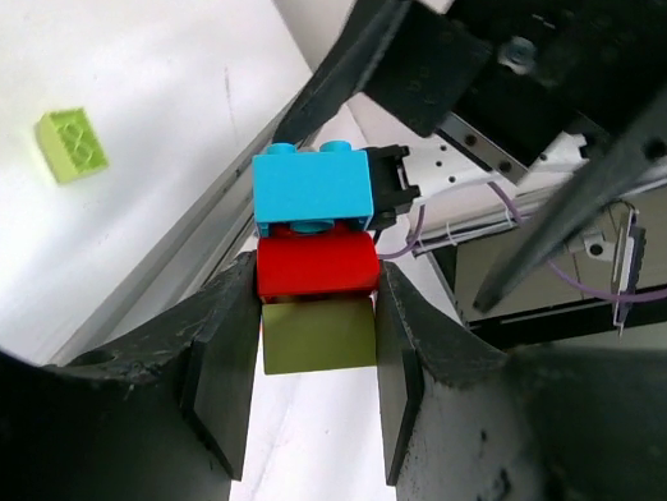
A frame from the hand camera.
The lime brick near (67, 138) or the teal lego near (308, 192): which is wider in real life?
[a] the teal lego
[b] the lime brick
[b]
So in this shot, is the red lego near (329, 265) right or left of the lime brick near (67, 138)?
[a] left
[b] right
[b]
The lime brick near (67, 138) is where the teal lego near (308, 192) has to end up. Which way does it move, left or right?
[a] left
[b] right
[a]
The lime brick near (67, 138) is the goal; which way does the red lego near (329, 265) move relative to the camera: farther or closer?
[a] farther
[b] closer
[a]
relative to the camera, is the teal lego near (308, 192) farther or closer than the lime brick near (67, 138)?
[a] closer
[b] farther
[a]
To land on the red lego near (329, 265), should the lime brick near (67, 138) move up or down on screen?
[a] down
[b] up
[a]
